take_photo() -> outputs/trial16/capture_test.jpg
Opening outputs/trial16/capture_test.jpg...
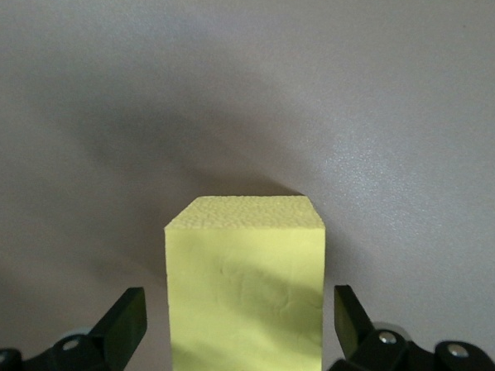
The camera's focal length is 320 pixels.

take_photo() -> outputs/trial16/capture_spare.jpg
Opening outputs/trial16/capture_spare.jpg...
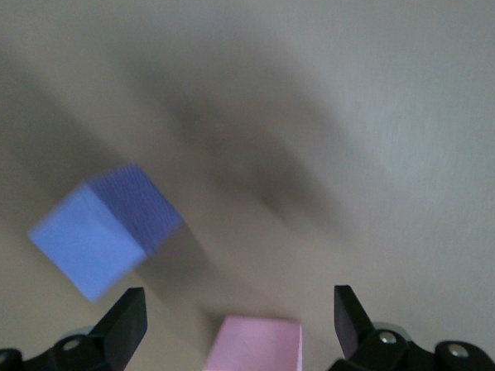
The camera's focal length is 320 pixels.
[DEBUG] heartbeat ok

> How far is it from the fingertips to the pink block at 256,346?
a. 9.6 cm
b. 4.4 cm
a.
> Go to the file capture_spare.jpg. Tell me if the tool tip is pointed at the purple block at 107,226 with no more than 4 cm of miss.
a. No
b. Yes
a.
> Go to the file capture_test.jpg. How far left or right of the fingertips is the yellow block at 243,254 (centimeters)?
right by 0.4 cm
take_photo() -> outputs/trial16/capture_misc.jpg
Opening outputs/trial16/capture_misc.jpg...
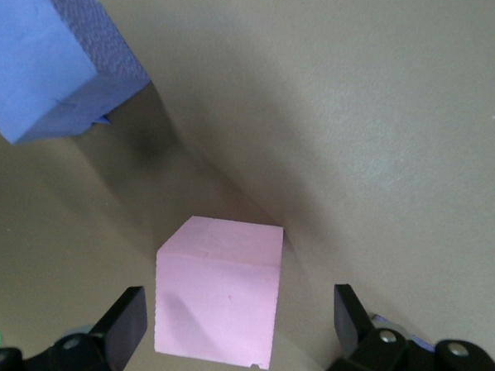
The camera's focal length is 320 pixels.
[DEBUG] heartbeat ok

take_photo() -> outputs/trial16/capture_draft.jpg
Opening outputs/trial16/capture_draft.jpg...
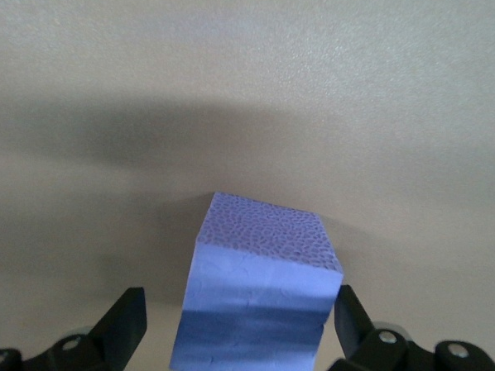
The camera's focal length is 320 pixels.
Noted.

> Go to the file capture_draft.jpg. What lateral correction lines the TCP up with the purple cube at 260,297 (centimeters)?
right by 1.0 cm
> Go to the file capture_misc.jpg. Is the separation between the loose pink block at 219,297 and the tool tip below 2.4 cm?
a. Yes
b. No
a.
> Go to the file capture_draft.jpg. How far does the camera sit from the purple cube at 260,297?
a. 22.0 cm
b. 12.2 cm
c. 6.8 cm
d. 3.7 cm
b.
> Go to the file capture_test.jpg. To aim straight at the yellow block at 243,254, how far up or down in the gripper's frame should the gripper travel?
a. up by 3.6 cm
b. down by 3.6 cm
a.
